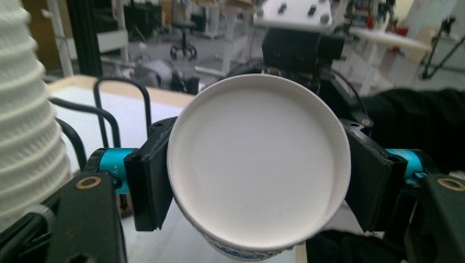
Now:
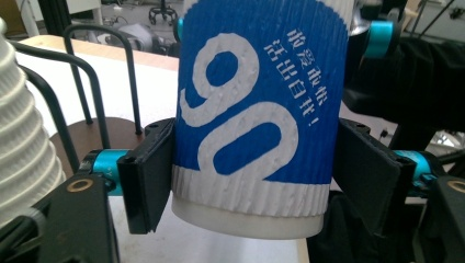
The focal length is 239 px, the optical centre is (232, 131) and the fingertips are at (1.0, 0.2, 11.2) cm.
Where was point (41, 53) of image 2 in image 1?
[74, 106]
